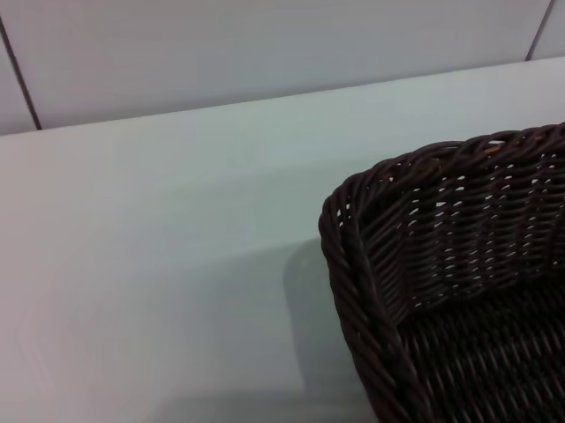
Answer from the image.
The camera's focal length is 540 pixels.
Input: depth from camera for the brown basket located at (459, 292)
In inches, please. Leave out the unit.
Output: 13
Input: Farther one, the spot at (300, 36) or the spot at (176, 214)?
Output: spot at (300, 36)
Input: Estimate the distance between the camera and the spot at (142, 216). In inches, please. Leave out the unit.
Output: 15
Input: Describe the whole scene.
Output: A dark brown woven basket sits on a plain white surface, partly cut off by the right and bottom edges of the photo. The part of its inside that can be seen looks empty. Behind the surface are pale panels with thin dark vertical lines between them.
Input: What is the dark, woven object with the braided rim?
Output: A wicker-style basket
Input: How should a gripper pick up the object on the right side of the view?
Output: Pinch its thick rim with one finger inside and one outside, then lift it slowly and keep it level.
